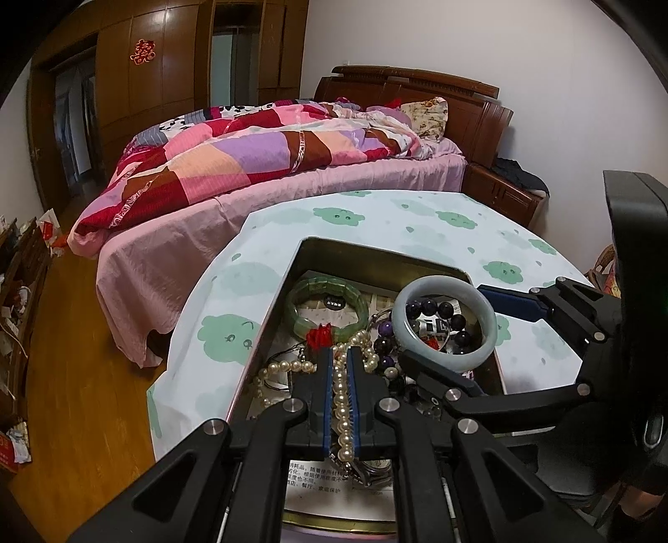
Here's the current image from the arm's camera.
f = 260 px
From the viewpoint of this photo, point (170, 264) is 61.4cm away.
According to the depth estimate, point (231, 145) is 69.1cm from the camera.
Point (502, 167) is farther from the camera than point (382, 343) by 112.2cm.
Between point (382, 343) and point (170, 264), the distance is 67.6cm.
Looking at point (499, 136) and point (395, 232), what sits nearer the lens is point (395, 232).
